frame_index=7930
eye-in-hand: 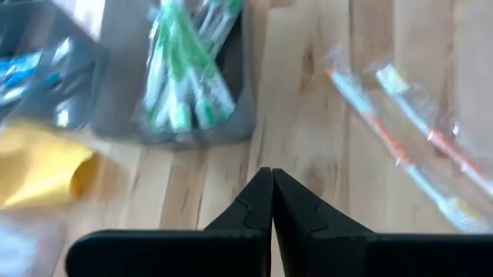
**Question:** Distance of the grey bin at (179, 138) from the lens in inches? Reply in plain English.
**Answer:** The camera is 8.8in from the grey bin at (179, 138).

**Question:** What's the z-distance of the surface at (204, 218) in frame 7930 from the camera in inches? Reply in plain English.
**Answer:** The camera is 9.9in from the surface at (204, 218) in frame 7930.

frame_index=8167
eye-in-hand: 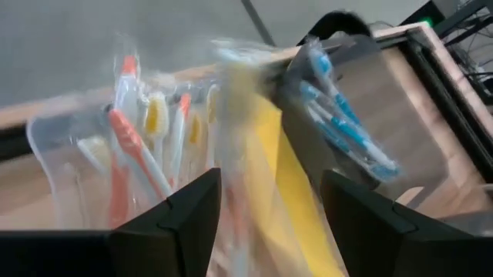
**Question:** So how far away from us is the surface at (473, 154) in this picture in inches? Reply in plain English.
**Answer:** About 18.4in.

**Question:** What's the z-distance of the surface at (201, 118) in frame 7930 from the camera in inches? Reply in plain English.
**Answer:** Somewhere near 9.1in.

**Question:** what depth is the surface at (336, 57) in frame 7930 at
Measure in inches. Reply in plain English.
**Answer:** The surface at (336, 57) in frame 7930 sits about 10.2in away.

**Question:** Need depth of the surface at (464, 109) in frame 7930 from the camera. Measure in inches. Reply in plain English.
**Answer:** Looks like 8.6in.

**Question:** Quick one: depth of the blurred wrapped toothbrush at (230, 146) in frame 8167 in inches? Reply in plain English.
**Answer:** Estimated at 7.7in.

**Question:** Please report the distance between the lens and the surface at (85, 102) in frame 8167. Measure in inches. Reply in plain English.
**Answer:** I'd estimate 6.2in.

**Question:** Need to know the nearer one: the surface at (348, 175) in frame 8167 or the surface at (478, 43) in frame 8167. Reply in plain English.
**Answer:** The closer one is the surface at (348, 175) in frame 8167.

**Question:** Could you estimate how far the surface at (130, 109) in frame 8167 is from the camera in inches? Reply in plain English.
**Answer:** It's about 6.0in away.

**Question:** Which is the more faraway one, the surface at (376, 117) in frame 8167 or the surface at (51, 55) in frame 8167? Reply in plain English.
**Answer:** The surface at (51, 55) in frame 8167 sits farther back.

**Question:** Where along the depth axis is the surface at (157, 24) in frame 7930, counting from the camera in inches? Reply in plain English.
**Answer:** Estimated at 9.6in.

